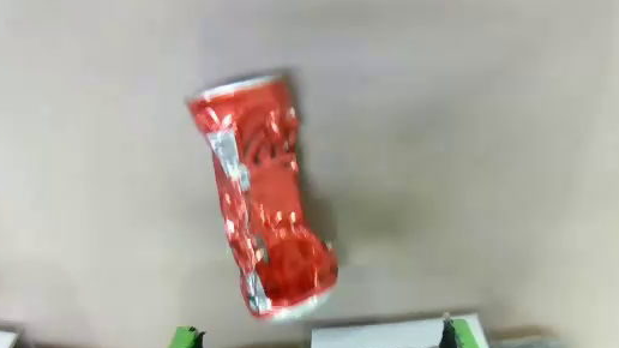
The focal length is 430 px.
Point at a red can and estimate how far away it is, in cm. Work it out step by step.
Pixel: (264, 211)
Endpoints: (220, 211), (300, 188)
Size in the image = sqrt((300 - 220)**2 + (211 - 188)**2) = 83 px
Real size ~ 4.4 cm
Distance from the camera = focal length * real size / size in the image = 430 * 4.4 / 83 = 22.8 cm
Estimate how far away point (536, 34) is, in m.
0.22
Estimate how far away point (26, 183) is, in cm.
25.5
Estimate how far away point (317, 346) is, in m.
0.27
